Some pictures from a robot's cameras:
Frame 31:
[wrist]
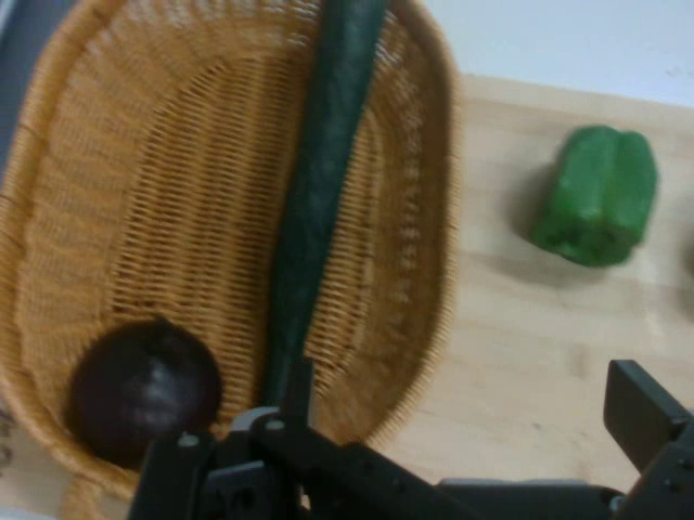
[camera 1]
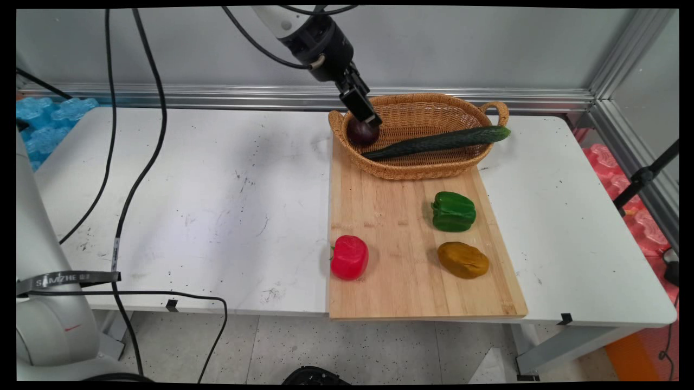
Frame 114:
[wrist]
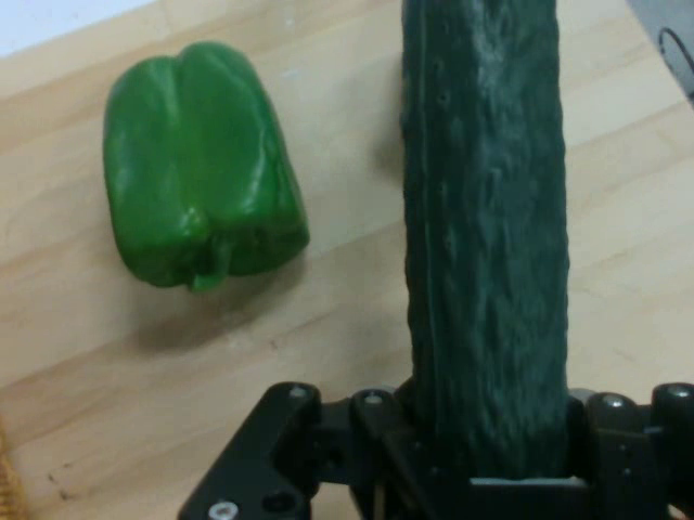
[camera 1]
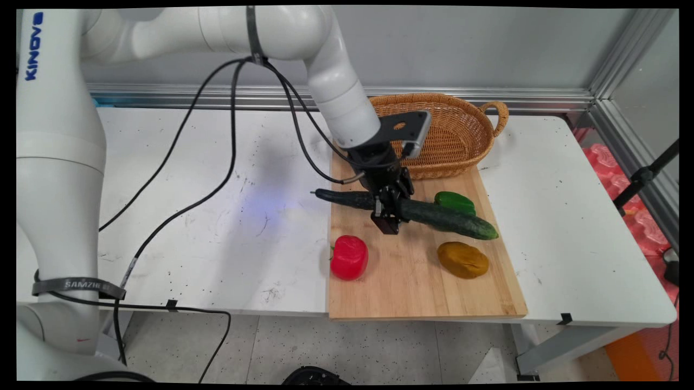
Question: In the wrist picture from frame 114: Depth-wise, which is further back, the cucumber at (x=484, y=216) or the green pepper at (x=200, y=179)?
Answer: The green pepper.

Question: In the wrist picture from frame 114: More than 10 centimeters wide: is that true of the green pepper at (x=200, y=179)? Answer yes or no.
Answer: No.

